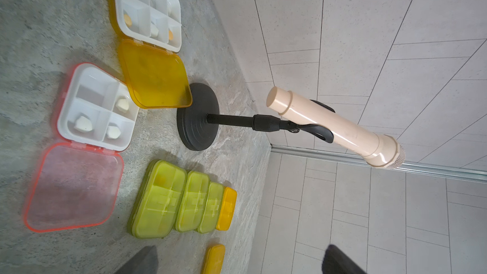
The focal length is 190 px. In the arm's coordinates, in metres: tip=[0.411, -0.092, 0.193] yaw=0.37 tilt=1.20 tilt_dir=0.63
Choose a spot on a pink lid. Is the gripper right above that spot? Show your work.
Pink lid: at (72, 196)
Spot straight below the gripper: (47, 190)
Gap right in the picture ≈ 0.016 m
Gap up in the picture ≈ -0.012 m
Picture right, in the arm's axes = (cos(yaw), sin(yaw)) = (cos(0.37), sin(0.37)) = (0.932, 0.362)
Picture up, in the arm's axes = (-sin(yaw), cos(yaw)) = (-0.362, 0.932)
Move = gap right * picture right + gap up * picture up = 0.016 * (0.932, 0.362) + (-0.012) * (-0.362, 0.932) = (0.019, -0.005) m
Goal = tip + move = (0.411, -0.092) + (0.019, -0.005) = (0.430, -0.097) m
Length of the move = sqrt(0.019^2 + (-0.005)^2) = 0.01965 m
Lined up (within 0.02 m)? 0.01965 < 0.02, so yes
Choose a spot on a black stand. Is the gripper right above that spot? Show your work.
Black stand: at (199, 118)
Spot straight below the gripper: (47, 190)
Gap right in the picture ≈ 0.195 m
Gap up in the picture ≈ 0.037 m
Picture right, in the arm's axes = (cos(yaw), sin(yaw)) = (cos(0.37), sin(0.37)) = (0.932, 0.362)
Picture up, in the arm's axes = (-sin(yaw), cos(yaw)) = (-0.362, 0.932)
Move = gap right * picture right + gap up * picture up = 0.195 * (0.932, 0.362) + 0.037 * (-0.362, 0.932) = (0.168, 0.105) m
Goal = tip + move = (0.411, -0.092) + (0.168, 0.105) = (0.579, 0.013) m
Length of the move = sqrt(0.168^2 + 0.105^2) = 0.198 m
Lined up (within 0.02 m)? 0.198 >= 0.02, so no
